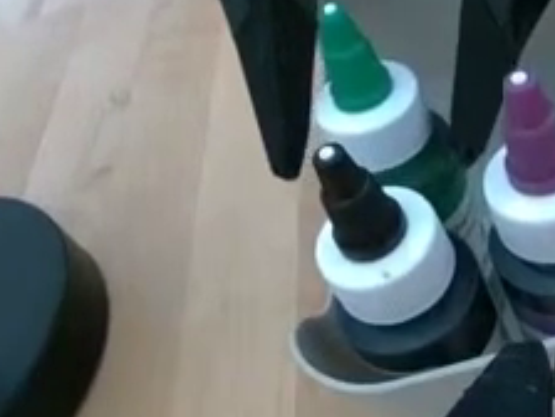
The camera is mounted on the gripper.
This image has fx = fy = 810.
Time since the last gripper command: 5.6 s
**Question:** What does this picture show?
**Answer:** It shows small bottles with green, black and purple nozzle tips in a holder on a wooden surface, with dark gripper fingers nearby.

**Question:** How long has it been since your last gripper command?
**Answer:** 5.6 seconds

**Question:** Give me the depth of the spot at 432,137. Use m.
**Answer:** 0.194 meters

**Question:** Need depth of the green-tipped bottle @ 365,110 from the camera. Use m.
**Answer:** 0.188 meters

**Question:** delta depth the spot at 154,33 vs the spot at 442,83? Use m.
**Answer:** 0.129 meters

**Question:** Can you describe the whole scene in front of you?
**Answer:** Three bottles with white collars and coloured pointed tips, one green, one black and one purple, stand together in a pale holder on a light wooden surface. Your dark gripper fingers reach in from the top of the view. A dark rounded object is partly visible at the left edge.

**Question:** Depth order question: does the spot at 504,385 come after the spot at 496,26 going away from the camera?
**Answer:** no

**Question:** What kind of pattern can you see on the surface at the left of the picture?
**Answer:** It has a pale wood grain with faint lines and a small knot-like mark.

